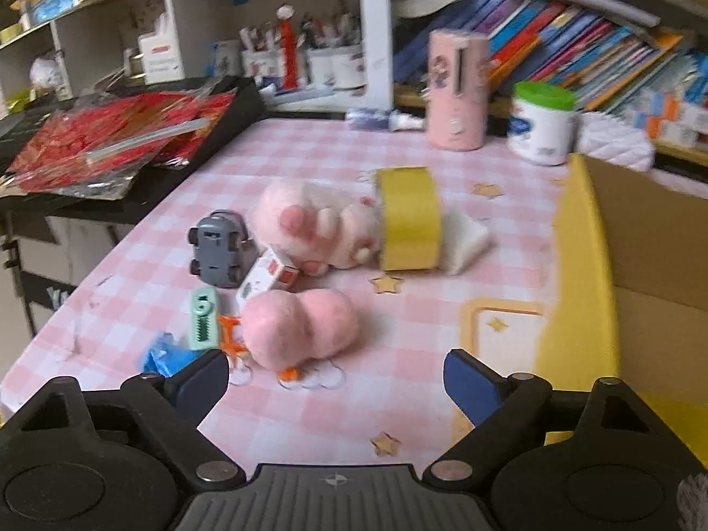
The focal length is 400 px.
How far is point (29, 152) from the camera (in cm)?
62.3
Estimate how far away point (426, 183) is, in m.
0.308
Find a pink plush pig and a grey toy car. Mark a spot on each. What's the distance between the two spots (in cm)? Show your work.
Pink plush pig: at (325, 229), depth ~ 31.3 cm
Grey toy car: at (224, 248), depth ~ 32.2 cm
Difference in the image plane ~ 8.5 cm
Depth difference = 32.2 - 31.3 = 0.9 cm
Total distance = sqrt(difference in the image plane**2 + depth difference**2) = sqrt(8.5**2 + 0.9**2) = 8.5 cm
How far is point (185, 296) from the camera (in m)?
0.343
